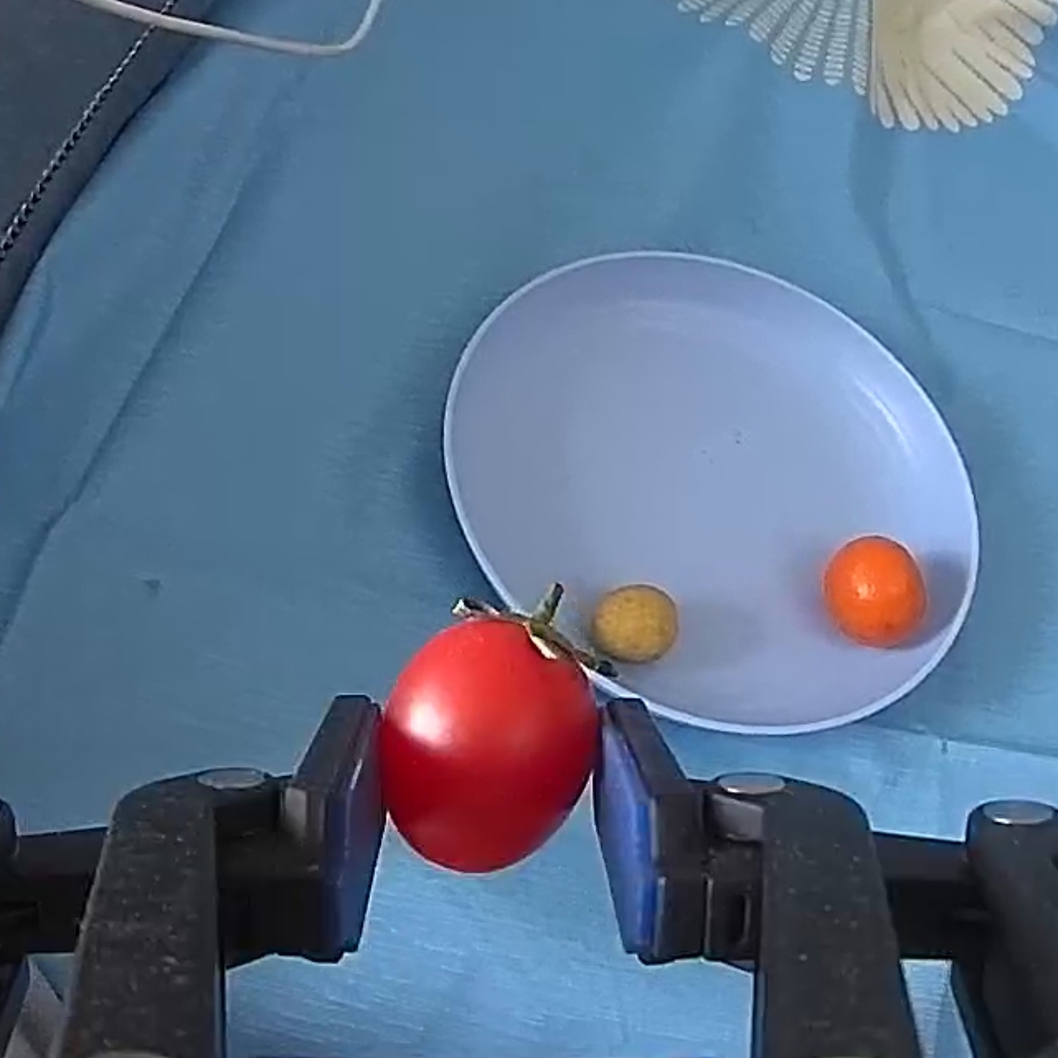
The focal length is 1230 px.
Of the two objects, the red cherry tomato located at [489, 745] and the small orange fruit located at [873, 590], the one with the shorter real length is the red cherry tomato.
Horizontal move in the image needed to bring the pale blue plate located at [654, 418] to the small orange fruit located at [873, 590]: right.
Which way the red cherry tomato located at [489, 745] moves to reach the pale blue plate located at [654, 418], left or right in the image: right.
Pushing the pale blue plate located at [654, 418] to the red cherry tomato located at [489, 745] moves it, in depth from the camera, closer
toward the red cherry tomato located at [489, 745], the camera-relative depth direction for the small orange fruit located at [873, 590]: closer
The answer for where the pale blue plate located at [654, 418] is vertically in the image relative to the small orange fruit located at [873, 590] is up.
